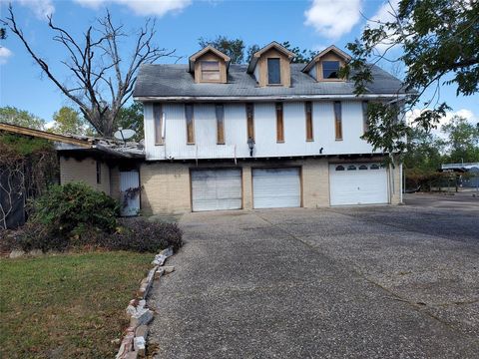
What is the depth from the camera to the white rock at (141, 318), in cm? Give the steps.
Edge pixels: (130, 319), (153, 315)
Physical span parallel to the image plane ≈ 25.3 cm
Apparent span = √((153 - 130)² + (319 - 315)²) = 23 px
Focal length ≈ 390 px
Depth = focal length · physical span / apparent span = 390 · 25.3 / 23 = 429.0 cm
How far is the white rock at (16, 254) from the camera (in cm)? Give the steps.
Edge pixels: (9, 254), (25, 252)
Physical span parallel to the image plane ≈ 32.4 cm
Apparent span = √((25 - 9)² + (254 - 252)²) = 16 px
Depth = focal length · physical span / apparent span = 390 · 32.4 / 16 = 789.8 cm
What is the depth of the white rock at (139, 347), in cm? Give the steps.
Edge pixels: (141, 336), (141, 355)
Physical span parallel to the image plane ≈ 17.9 cm
Apparent span = 355 - 336 = 19 px
Depth = focal length · physical span / apparent span = 390 · 17.9 / 19 = 367.4 cm
